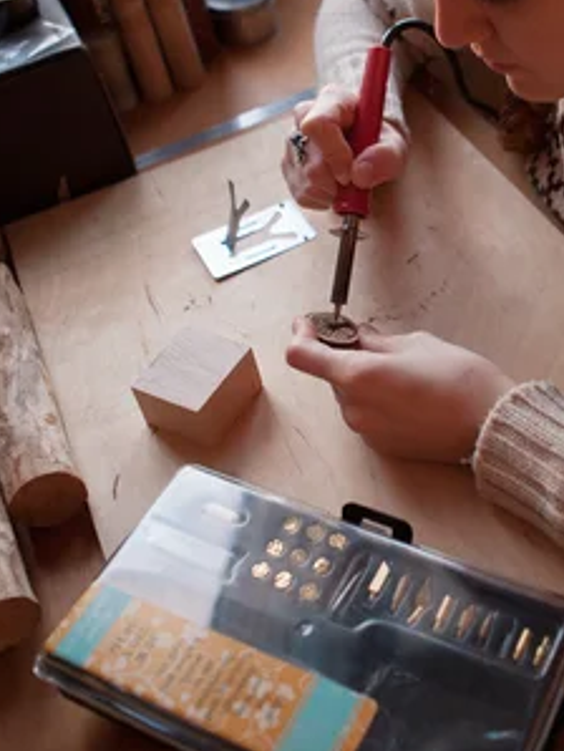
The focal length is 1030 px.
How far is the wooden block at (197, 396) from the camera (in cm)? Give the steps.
Edges: (241, 341), (157, 434)
Actual size ~ 8.9 cm
Apparent size = sqrt((241 - 157)**2 + (434 - 341)**2) = 125 px
Distance = focal length * actual size / apparent size = 1030 * 8.9 / 125 = 73.3 cm
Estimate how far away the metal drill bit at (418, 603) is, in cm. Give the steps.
Edges: (428, 578), (409, 626)
Actual size ~ 3.0 cm
Apparent size = sqrt((428 - 409)**2 + (626 - 578)**2) = 52 px
Distance = focal length * actual size / apparent size = 1030 * 3.0 / 52 = 59.4 cm
